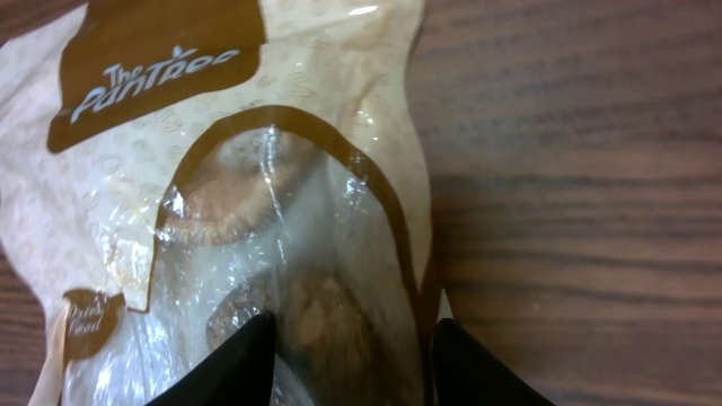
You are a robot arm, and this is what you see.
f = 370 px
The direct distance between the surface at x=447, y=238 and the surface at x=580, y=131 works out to 4.8 cm.
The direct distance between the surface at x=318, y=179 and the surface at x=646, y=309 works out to 9.7 cm.
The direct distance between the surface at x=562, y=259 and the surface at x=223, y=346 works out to 9.1 cm.
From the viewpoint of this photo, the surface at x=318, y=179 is 10.3 cm away.
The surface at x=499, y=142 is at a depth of 10.7 cm.
